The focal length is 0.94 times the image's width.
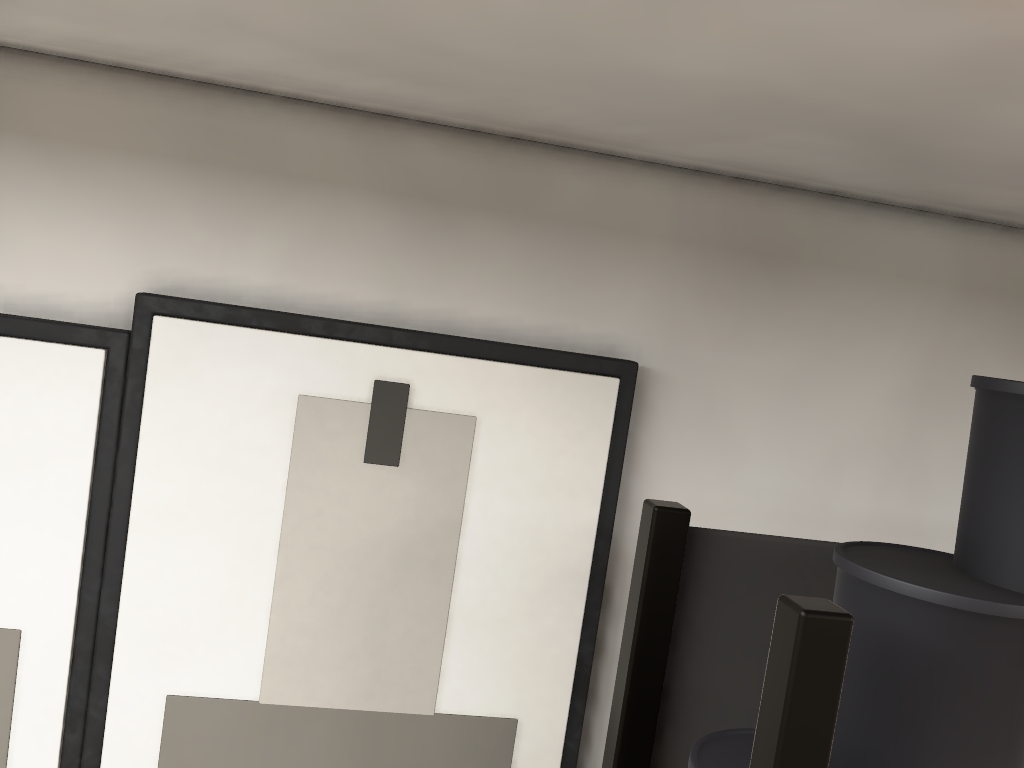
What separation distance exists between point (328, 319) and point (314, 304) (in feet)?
0.21

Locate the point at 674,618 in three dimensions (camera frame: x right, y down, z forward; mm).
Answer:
(146, 211, 869)

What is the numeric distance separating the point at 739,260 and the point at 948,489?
0.48m

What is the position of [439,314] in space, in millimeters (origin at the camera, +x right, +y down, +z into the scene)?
(-98, -94, 1309)

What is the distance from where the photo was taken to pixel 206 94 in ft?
4.04

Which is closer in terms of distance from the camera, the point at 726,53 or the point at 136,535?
the point at 726,53

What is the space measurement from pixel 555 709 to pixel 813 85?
2.875 ft

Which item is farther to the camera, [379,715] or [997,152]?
[379,715]

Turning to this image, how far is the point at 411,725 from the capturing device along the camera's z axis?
4.225 feet

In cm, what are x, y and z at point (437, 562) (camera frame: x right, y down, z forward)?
(-9.8, 23.5, 127.2)

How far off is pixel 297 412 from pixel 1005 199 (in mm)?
943

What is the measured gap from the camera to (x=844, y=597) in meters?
0.68

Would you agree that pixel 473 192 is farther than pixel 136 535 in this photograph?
Yes

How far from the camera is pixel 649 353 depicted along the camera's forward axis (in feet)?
4.47

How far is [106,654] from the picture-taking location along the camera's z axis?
1220mm

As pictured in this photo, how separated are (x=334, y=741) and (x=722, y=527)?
0.61 m

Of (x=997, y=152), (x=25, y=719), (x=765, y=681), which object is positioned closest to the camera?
(x=765, y=681)

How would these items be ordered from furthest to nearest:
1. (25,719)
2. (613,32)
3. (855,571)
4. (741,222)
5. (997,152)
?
(741,222), (25,719), (997,152), (613,32), (855,571)

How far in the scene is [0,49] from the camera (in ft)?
3.90

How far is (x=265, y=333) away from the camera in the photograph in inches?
47.63

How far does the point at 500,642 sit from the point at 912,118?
814 mm

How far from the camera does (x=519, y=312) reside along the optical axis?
1327 millimetres

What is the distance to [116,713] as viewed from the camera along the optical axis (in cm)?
122.5
